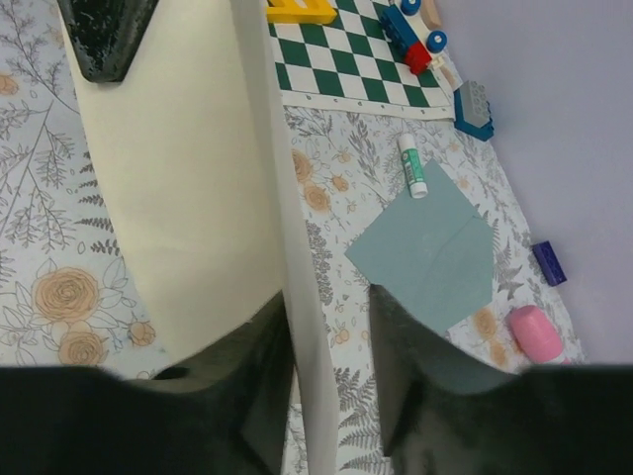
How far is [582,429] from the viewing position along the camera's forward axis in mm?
29

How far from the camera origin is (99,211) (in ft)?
1.106

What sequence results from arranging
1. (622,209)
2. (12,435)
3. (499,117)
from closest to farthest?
(12,435) < (622,209) < (499,117)

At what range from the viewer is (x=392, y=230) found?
1.577 ft

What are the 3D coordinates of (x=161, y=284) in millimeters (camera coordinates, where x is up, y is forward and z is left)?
(-18, 166, 59)

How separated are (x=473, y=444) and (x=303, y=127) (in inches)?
17.87

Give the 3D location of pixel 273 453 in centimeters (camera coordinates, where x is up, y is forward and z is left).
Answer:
(-4.6, 9.0, 0.9)

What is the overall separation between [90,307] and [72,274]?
2.7 centimetres

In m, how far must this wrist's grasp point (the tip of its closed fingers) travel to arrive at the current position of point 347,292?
0.275

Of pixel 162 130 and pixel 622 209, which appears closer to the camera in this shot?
pixel 162 130

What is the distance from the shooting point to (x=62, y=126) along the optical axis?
347 mm

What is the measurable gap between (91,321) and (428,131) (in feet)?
1.527

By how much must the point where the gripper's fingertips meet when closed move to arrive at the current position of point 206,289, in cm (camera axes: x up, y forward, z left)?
(0.0, 1.7, 4.8)

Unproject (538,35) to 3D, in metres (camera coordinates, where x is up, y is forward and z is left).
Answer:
(0.281, 0.579, -0.309)

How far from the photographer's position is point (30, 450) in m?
0.030

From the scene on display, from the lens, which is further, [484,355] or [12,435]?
[484,355]

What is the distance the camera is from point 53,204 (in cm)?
32.3

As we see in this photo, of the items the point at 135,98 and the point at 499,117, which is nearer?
the point at 135,98

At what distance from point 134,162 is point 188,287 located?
0.051 meters

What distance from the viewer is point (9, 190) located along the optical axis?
31.2cm

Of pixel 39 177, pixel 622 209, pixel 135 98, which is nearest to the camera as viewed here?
pixel 135 98

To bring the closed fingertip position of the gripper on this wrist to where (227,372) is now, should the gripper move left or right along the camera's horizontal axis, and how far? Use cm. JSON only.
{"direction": "left", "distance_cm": 2.1}

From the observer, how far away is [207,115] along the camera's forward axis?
13.0cm

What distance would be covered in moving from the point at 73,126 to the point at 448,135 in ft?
1.520

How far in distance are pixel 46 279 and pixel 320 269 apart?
0.731 feet

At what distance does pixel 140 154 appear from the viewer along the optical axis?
0.141m

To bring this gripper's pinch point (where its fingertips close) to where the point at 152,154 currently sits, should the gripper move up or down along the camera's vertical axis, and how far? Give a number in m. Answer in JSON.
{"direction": "up", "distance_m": 0.047}
